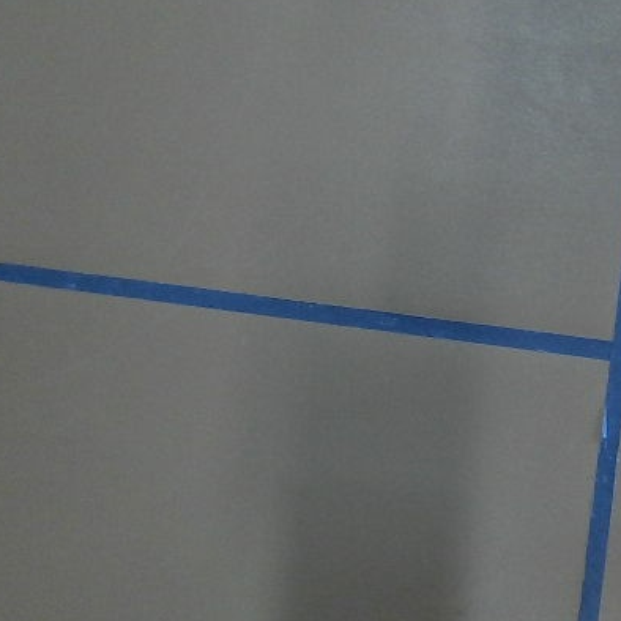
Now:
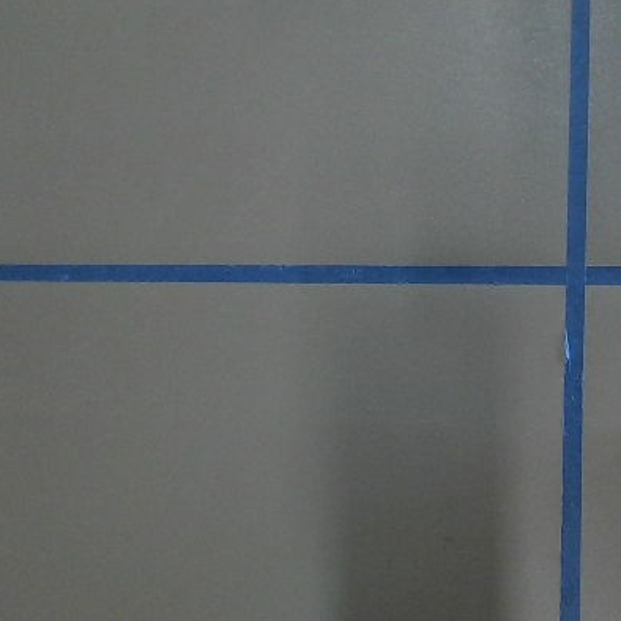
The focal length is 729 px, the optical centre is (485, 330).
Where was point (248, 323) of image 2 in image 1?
[269, 360]
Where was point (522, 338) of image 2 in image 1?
[559, 410]
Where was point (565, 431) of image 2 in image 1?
[593, 512]
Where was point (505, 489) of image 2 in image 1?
[524, 566]
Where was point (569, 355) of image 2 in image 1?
[606, 434]
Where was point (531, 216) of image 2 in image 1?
[582, 285]
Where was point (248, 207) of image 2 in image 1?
[282, 236]
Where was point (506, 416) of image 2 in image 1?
[534, 491]
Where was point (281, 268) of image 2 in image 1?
[311, 306]
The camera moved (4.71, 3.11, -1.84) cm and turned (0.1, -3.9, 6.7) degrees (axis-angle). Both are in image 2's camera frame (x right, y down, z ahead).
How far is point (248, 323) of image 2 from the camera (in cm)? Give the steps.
In image 1: (269, 360)
Lens distortion: small
Corrected for the turn = (269, 360) rotated by (-0.1, 3.9, -6.7) degrees = (327, 382)
Disparity in x = 327 - 248 = 79 px
Pixels from centre = 327 - 485 = -158 px
Depth = (focal length * move right - pixels from centre * move ahead) / disparity = (729 * 4.71 - (-158) * (-1.84)) / 79 = (3433.59 - 290.72) / 79 = 3142.87 / 79 = 39.8 cm
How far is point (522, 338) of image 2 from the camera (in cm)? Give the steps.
In image 1: (559, 410)
Lens distortion: small
Corrected for the turn = (559, 410) rotated by (-0.1, 3.9, -6.7) degrees = (619, 400)
Disparity in x = 619 - 522 = 97 px
Pixels from centre = 619 - 485 = 134 px
Depth = (focal length * move right - pixels from centre * move ahead) / disparity = (729 * 4.71 - 134 * (-1.84)) / 97 = (3433.59 - (-246.56)) / 97 = 3680.15 / 97 = 37.9 cm
